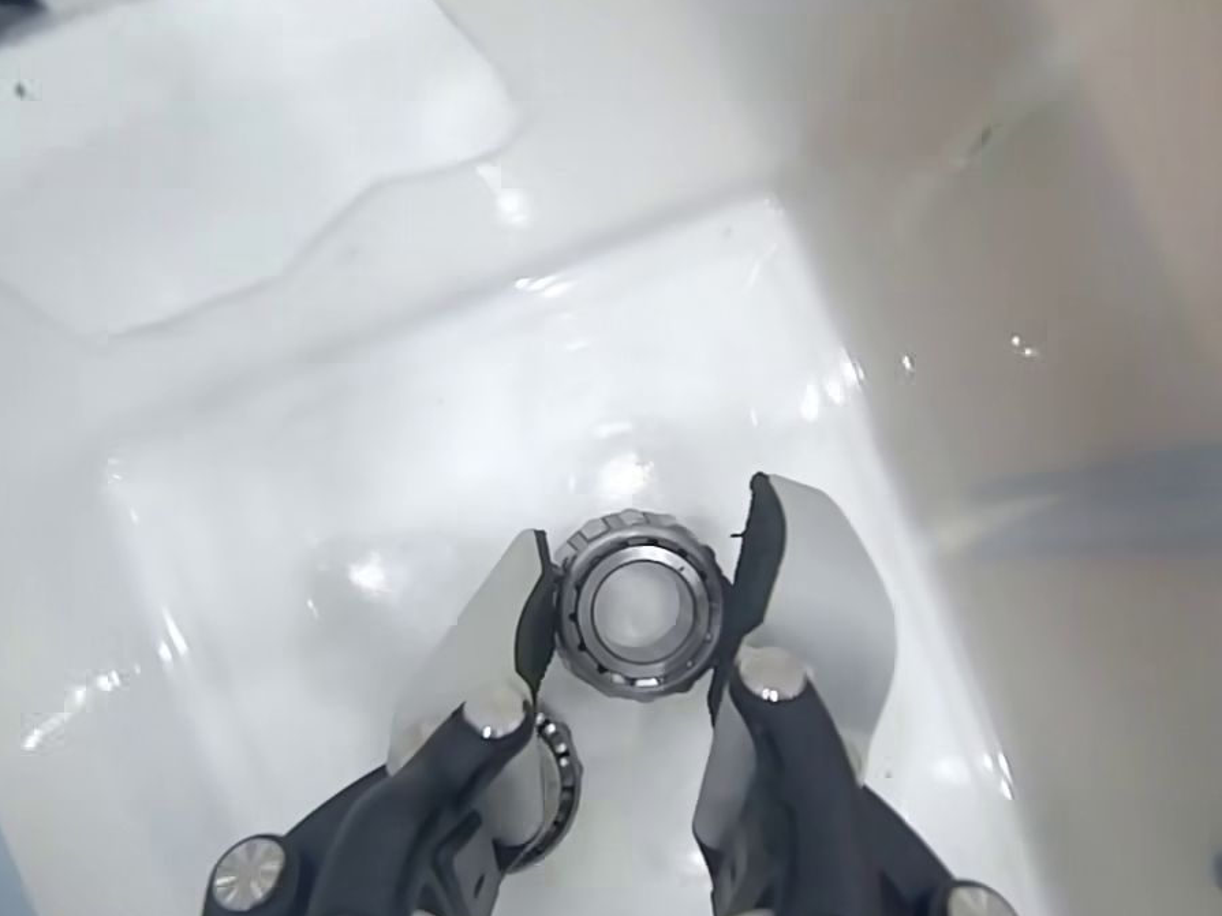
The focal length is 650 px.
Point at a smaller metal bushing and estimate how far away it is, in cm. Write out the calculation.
Pixel: (641, 591)
Endpoints: (636, 510), (645, 700)
Span in pixels = √((645 - 636)² + (700 - 510)²) = 190 px
Actual span ≈ 3.4 cm
Depth = focal length · actual span / span in pixels = 650 · 3.4 / 190 = 11.6 cm
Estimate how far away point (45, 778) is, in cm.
13.9
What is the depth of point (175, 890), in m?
0.14
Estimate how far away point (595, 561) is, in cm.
11.7
